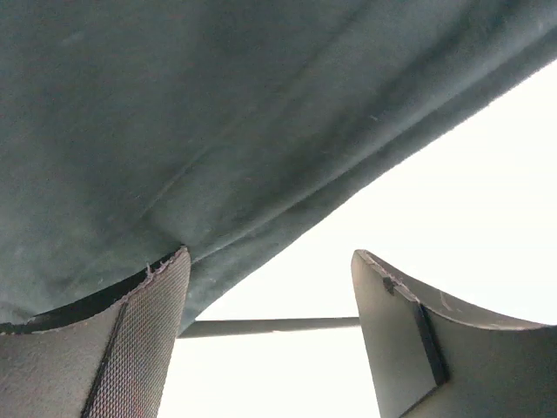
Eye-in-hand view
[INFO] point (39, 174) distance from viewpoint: 10 centimeters
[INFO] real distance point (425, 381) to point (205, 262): 11 centimeters
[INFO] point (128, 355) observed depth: 9 centimeters
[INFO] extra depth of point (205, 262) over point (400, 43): 5 centimeters
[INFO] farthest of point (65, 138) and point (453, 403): Point (65, 138)
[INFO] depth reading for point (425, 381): 8 centimeters
